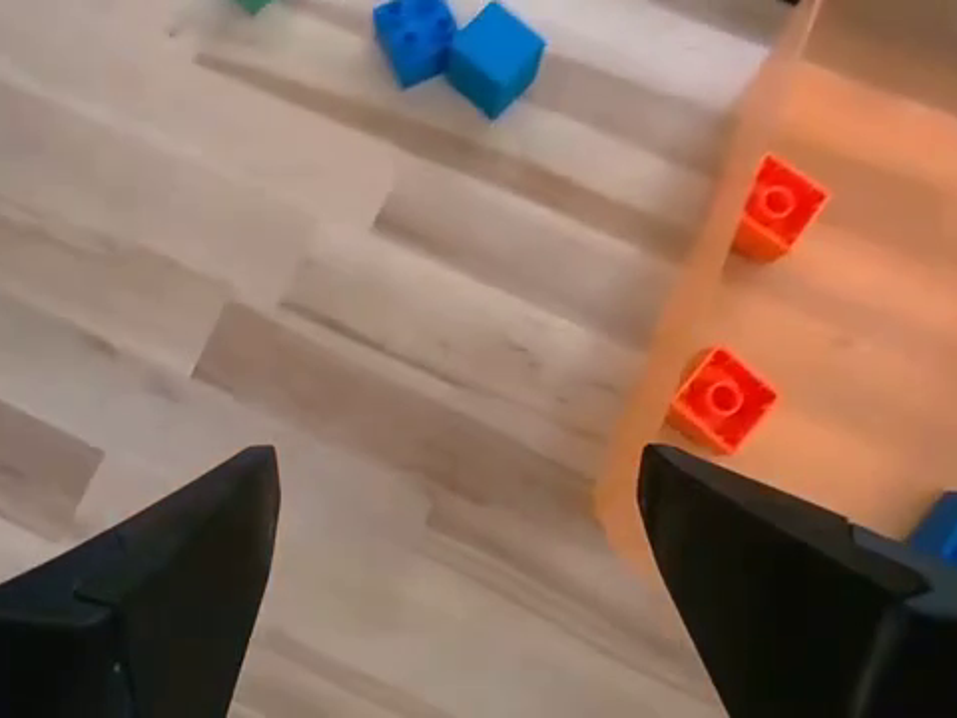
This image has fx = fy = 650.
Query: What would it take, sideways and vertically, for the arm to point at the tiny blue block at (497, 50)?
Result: right by 0.027 metres; up by 0.082 metres
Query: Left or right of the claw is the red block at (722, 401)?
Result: right
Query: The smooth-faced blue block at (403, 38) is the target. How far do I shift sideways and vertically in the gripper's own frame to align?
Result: left by 0.012 metres; up by 0.088 metres
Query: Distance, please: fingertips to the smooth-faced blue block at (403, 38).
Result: approximately 0.237 metres
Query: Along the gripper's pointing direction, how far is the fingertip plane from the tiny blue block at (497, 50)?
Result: approximately 0.204 metres
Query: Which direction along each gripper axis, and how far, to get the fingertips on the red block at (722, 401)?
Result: right by 0.116 metres; down by 0.051 metres; forward by 0.141 metres
